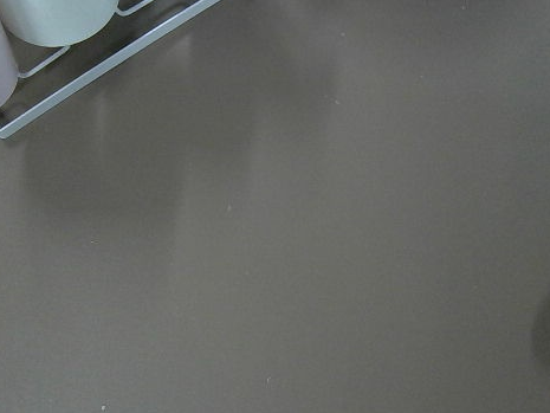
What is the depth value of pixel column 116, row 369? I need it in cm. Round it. 39 cm
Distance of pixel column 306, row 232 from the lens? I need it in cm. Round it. 39 cm
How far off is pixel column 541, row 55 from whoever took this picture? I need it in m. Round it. 0.40 m
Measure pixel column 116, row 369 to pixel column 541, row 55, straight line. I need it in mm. 379 mm
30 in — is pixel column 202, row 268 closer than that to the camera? Yes
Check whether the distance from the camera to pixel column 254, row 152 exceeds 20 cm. Yes
